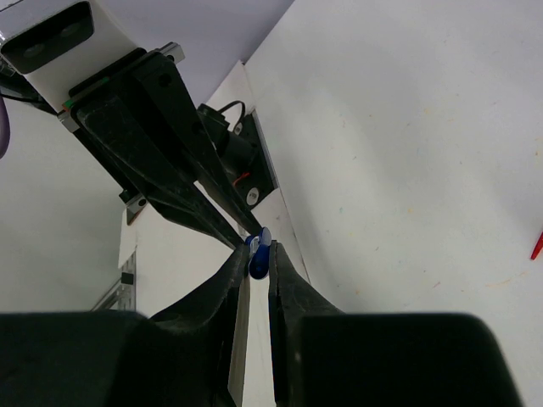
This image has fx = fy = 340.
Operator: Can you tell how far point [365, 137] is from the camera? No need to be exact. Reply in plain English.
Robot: Estimated at 401 mm.
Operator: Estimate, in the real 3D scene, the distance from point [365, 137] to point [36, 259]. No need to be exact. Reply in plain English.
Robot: It comes to 1184 mm.
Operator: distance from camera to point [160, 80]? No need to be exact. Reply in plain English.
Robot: It's about 186 mm away.
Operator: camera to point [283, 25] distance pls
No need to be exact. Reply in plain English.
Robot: I'd say 645 mm.
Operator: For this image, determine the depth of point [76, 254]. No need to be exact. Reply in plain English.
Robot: 1152 mm.
